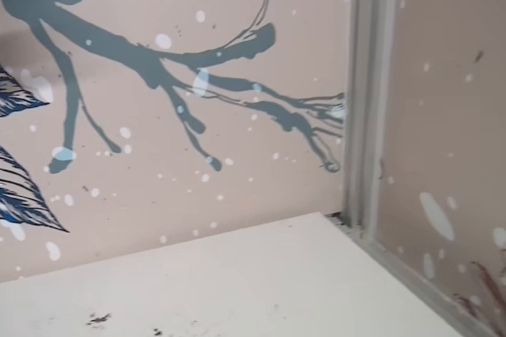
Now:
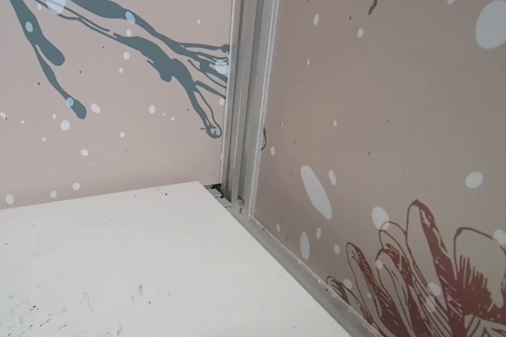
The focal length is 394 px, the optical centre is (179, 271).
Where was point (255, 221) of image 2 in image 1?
[377, 244]
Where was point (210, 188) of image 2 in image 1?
[330, 216]
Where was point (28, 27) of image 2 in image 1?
[179, 109]
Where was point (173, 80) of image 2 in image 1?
[294, 129]
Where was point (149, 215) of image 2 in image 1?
[277, 245]
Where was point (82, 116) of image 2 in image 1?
[219, 169]
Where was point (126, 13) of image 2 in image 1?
[254, 85]
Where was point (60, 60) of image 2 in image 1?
[202, 129]
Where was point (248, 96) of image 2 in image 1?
[364, 133]
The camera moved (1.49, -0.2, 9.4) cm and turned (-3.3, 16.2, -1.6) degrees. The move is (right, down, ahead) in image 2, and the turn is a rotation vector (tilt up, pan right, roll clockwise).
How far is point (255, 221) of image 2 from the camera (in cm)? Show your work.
In image 1: (377, 244)
Lens distortion: small
With the camera's turn undone = (377, 244) rotated by (3.3, -16.2, 1.6) degrees = (253, 228)
Disparity in y = 228 - 221 = 7 px, too small to triangulate
Estimated depth: about 54.3 cm
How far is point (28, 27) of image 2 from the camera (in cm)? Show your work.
In image 1: (179, 109)
Lens distortion: small, but non-square pixels can throw off triangulation
Estimated depth: about 39.6 cm
